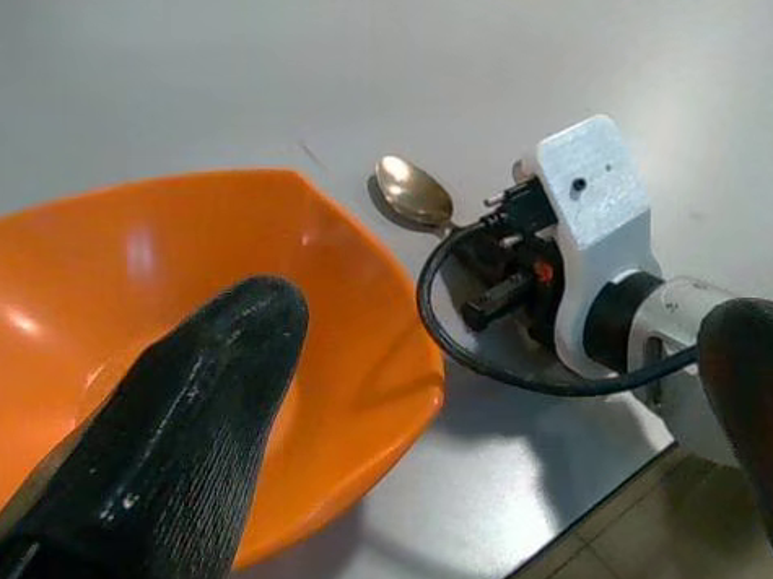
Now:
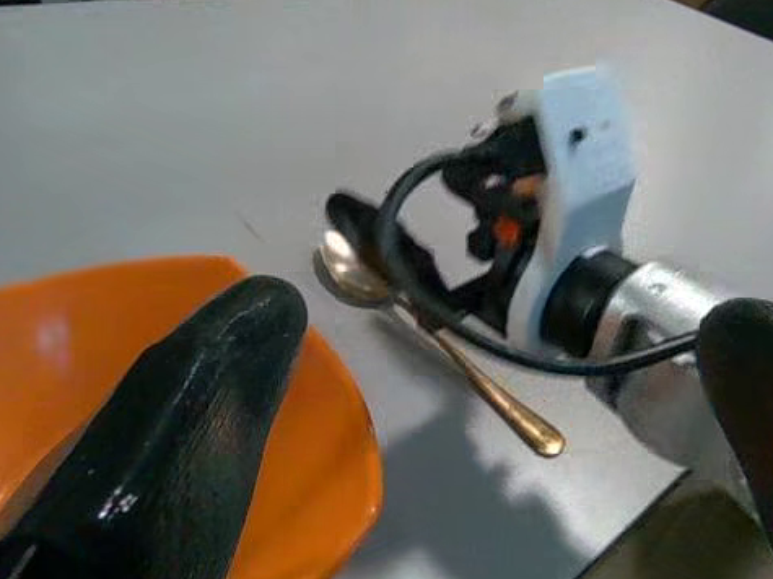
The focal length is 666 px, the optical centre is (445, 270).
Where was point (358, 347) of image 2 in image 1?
[412, 269]
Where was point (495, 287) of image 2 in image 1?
moved
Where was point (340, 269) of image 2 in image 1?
[395, 191]
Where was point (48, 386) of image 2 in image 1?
[123, 289]
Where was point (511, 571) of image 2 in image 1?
[558, 482]
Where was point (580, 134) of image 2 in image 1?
moved
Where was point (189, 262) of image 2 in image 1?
[254, 177]
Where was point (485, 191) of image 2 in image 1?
moved
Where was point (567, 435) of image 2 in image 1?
hidden
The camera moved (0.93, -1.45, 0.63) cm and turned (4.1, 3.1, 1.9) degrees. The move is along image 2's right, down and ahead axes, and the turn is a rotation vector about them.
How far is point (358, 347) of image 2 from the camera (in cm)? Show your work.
Same point in image 1: (412, 269)
Lens distortion: small
Corrected for the turn = (412, 269) rotated by (-4.1, -3.1, -1.9) degrees = (376, 319)
Disparity in y = 319 - 347 = -28 px
Pixels from centre = 319 - 270 = 49 px
Depth = (focal length × move down - pixels from centre × move ahead) / disparity = (666 × (-1.45) - 49 × 0.63) / (-28) = (-965.7 - 30.87) / (-28) = -996.57 / (-28) = 35.6 cm
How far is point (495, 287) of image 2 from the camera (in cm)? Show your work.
Same point in image 1: it moved, so can't triangulate
Depth by eye ≈ 26.7 cm
